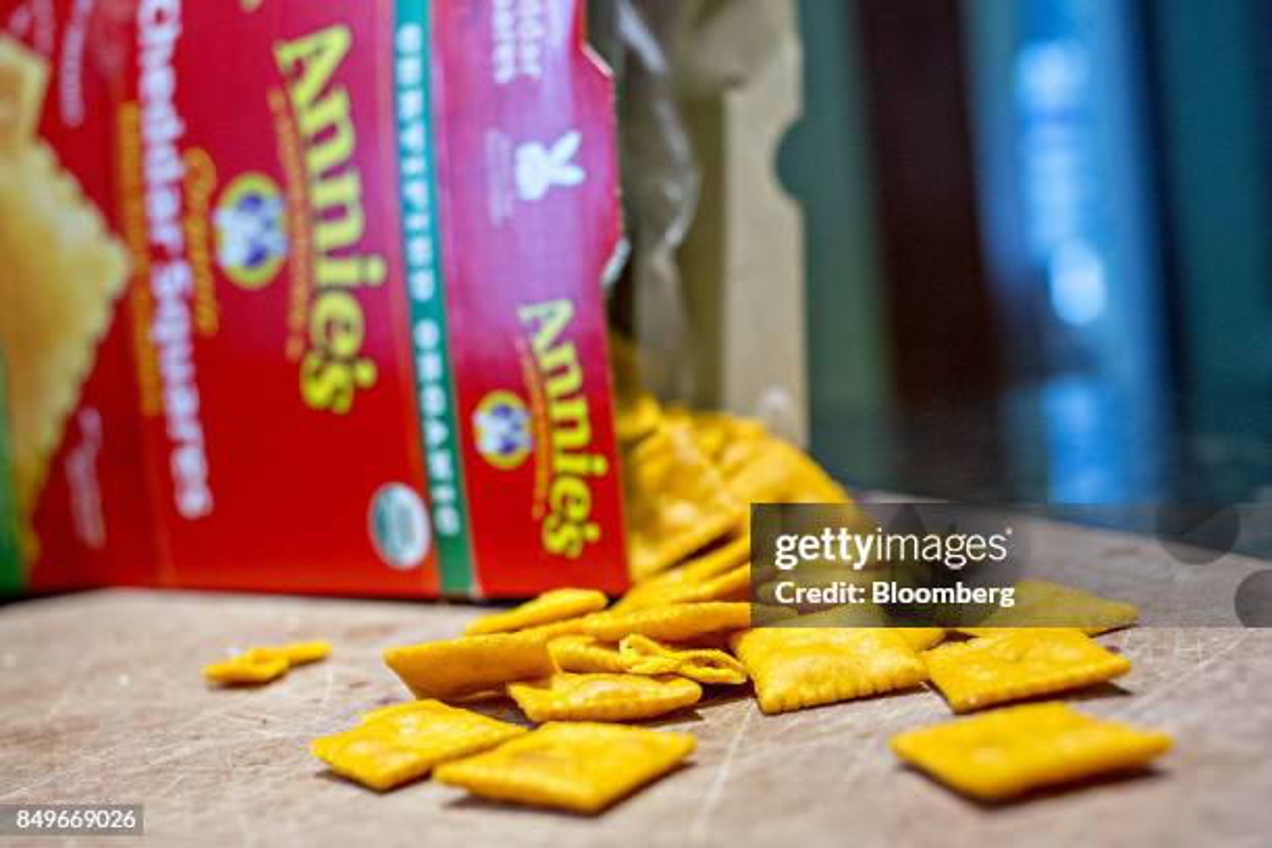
The segment joining the spot at (593, 524) and the yellow cracker seen at (1025, 749) has a length of 10.6 cm.
The segment joining the spot at (522, 300) and the spot at (903, 668) has a length of 9.2 cm.
Of the spot at (876, 605) and the yellow cracker seen at (1025, 749), the one farther from the camera is the spot at (876, 605).
